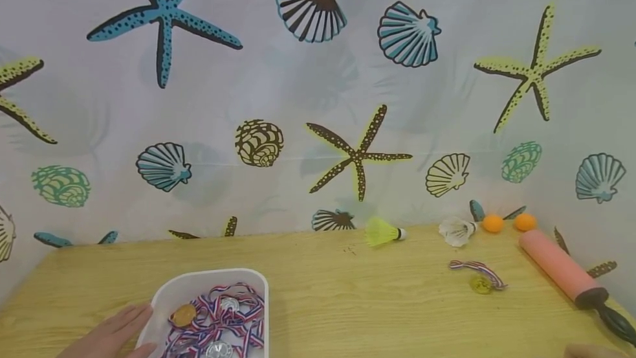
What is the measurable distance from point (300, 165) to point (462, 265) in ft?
1.192

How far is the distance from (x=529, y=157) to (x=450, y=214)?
0.645 ft

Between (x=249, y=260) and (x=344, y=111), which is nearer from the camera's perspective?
(x=344, y=111)

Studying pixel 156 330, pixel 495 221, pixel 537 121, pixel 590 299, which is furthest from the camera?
pixel 495 221

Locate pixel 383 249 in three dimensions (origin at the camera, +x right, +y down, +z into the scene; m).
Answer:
(0.128, 0.155, 0.669)

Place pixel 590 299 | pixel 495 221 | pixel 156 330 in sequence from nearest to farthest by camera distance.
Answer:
pixel 156 330 → pixel 590 299 → pixel 495 221

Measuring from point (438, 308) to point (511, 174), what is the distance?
33.9 centimetres

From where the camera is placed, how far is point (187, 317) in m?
0.520

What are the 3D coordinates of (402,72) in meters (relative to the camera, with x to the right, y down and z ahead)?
(0.134, -0.187, 0.547)

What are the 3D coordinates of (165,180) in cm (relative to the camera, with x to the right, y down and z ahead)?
(-27.3, 0.3, 62.6)

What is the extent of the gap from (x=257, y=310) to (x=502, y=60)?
23.30 inches

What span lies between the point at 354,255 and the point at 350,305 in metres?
0.126

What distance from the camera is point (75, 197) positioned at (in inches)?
24.88

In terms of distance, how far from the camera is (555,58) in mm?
560

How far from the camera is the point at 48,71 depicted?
507 millimetres

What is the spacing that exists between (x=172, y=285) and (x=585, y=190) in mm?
720

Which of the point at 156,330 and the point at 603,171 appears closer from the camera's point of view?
the point at 156,330

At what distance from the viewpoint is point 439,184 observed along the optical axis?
684mm

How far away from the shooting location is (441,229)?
699 millimetres

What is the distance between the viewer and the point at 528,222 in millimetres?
715

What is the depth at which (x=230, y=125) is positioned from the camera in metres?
0.574

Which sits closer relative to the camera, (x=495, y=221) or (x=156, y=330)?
(x=156, y=330)

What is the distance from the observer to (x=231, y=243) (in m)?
0.699
